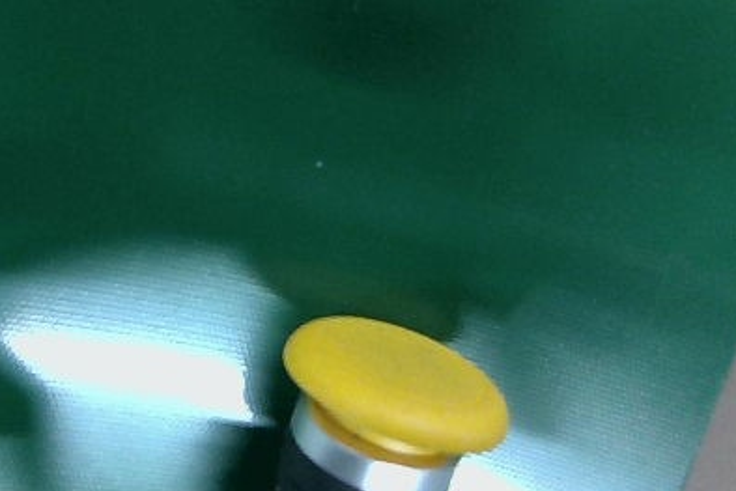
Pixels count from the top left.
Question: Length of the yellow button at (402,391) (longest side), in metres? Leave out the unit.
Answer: 0.038

